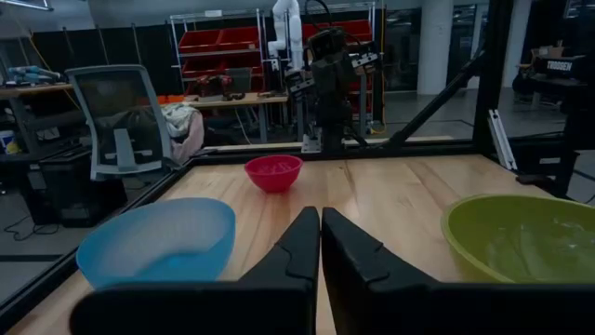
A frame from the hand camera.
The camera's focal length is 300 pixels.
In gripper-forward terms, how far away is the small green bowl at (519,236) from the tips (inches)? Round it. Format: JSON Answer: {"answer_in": 6}
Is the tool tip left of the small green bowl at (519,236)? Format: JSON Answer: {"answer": true}
